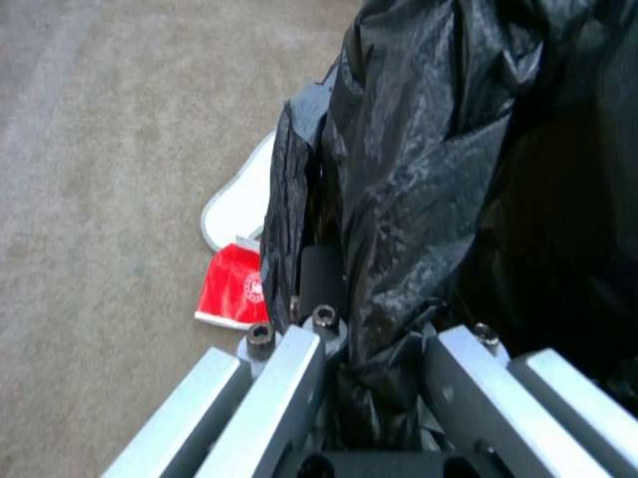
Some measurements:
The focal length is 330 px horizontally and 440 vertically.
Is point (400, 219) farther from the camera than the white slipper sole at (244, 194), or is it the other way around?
The white slipper sole at (244, 194)
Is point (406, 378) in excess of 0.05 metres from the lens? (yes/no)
Yes
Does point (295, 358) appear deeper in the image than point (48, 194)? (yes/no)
No
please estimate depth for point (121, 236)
0.535 metres
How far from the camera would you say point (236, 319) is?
0.468 metres
